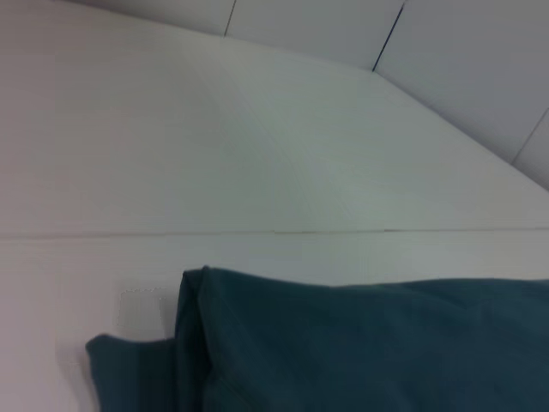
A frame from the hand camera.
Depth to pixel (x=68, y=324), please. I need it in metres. The camera is 0.294 m from pixel (x=68, y=324).
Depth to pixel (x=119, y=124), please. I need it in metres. The camera is 0.525 m from pixel (x=119, y=124).
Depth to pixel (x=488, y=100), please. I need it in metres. The camera is 1.005 m from pixel (x=488, y=100).
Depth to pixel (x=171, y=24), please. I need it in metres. The camera is 0.905 m from pixel (x=171, y=24).
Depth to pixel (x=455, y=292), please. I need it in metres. The camera is 0.461 m from pixel (x=455, y=292).
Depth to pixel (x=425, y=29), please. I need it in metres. The camera is 1.100 m from pixel (x=425, y=29).
